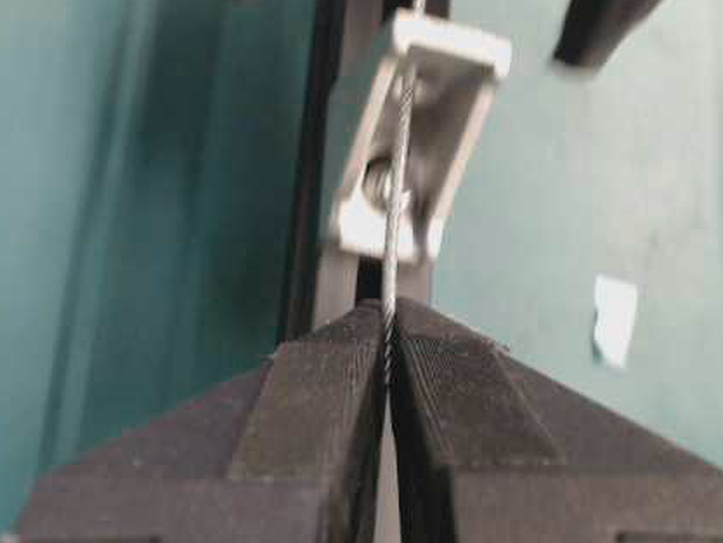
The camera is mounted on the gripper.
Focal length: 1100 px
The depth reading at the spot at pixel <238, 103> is 22.0 cm.
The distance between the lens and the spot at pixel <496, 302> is 23.0 cm.
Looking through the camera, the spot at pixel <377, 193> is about 18.0 cm away.
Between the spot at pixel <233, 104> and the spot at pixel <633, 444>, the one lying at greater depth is the spot at pixel <233, 104>.
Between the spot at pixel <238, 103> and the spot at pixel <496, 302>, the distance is 6.7 cm.
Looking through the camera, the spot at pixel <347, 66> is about 18.8 cm away.
